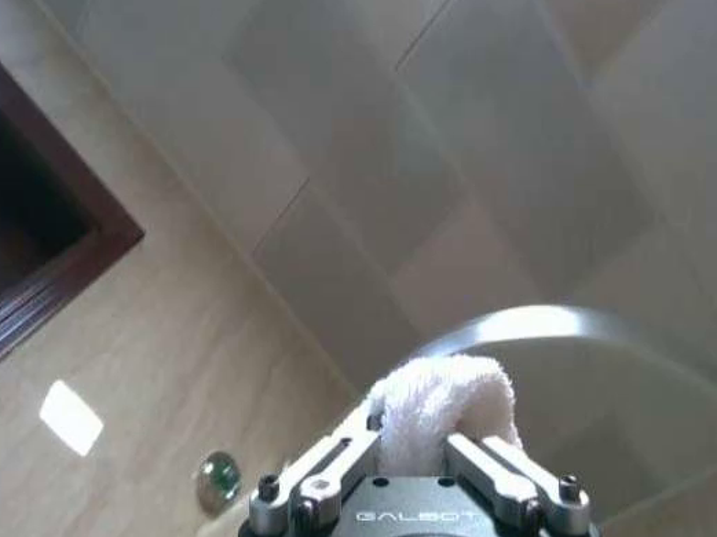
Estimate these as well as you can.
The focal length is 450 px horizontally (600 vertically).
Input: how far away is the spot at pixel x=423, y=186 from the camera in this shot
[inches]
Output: 43.6 inches
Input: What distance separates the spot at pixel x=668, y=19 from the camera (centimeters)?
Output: 86.6 centimeters
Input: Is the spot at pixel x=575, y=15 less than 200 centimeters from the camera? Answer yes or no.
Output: Yes
